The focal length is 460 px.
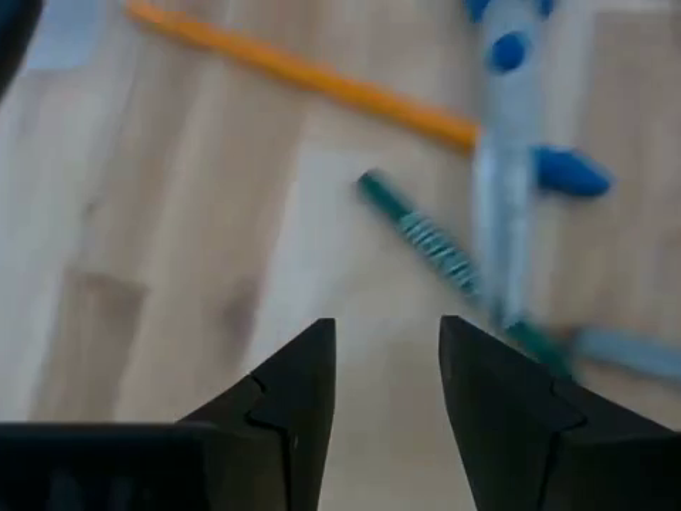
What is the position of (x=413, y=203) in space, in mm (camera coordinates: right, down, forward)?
(23, -17, 147)

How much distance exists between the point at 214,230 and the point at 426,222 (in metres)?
0.07

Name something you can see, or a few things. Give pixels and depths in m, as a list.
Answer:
- green pencil (419, 234): 0.139 m
- scissors (515, 158): 0.130 m
- yellow pencil (304, 74): 0.160 m

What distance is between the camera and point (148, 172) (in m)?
0.17

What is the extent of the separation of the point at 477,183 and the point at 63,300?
0.15 metres

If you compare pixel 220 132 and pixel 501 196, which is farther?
pixel 220 132

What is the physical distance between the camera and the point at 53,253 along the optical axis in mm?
179

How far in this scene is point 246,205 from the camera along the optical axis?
0.16 meters

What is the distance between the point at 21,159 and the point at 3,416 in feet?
0.34

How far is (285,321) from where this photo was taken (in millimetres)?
151

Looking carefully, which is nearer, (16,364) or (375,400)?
(375,400)

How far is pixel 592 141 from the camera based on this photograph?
13.7cm

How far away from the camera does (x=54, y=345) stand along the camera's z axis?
17.1 centimetres

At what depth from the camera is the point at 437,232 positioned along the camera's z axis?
138 mm

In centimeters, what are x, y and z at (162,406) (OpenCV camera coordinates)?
(-6.0, 5.1, 15.6)

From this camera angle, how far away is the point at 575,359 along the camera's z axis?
0.12 metres

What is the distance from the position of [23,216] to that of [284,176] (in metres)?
0.11

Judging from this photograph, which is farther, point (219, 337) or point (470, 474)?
point (219, 337)
